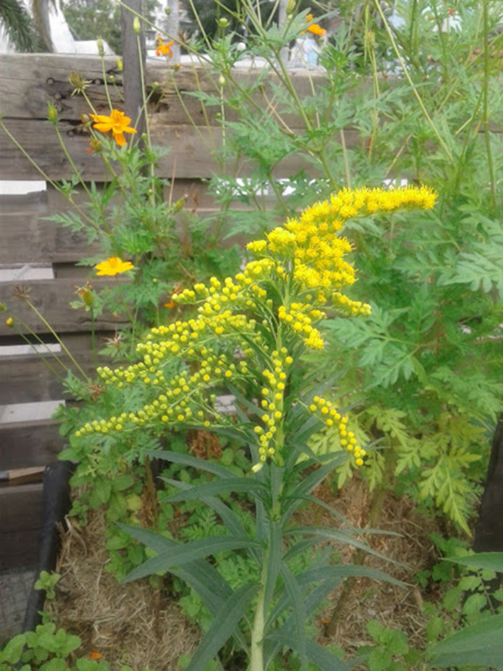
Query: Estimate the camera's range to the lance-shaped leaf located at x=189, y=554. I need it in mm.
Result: It's about 681 mm away.
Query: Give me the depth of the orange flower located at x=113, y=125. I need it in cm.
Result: Close to 95 cm.
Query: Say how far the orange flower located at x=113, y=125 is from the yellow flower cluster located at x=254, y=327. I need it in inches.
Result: Just about 14 in.
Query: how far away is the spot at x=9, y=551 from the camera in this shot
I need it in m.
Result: Its depth is about 1.27 m.
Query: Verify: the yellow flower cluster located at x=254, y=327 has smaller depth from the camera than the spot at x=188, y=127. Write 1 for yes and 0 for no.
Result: 1
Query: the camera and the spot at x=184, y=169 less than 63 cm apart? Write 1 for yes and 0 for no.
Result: 0
